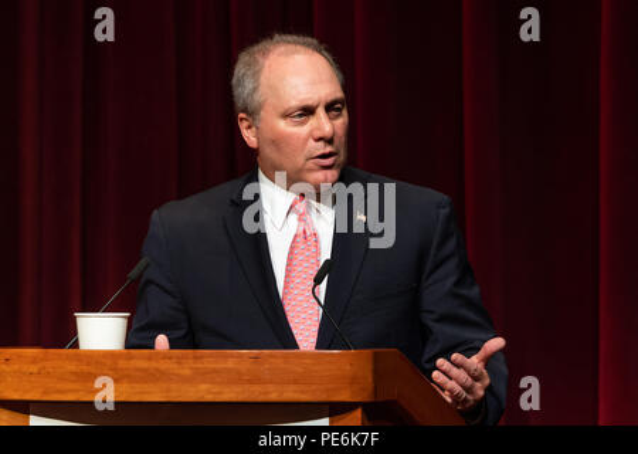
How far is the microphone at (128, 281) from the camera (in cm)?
783.2
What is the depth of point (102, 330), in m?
7.740
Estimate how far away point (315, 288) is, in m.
7.745
